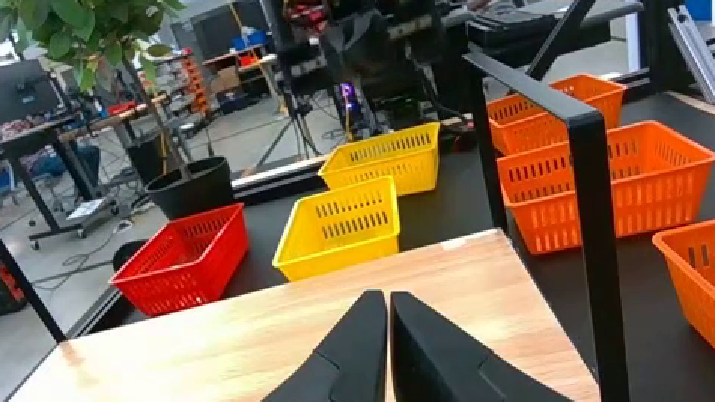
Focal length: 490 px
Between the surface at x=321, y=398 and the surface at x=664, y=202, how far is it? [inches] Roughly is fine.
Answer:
About 23 inches apart.
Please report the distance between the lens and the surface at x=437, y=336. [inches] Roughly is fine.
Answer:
Approximately 3 inches.
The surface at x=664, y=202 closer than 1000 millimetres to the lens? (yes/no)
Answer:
yes
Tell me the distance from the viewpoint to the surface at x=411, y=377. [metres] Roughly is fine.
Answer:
0.08 metres, roughly.
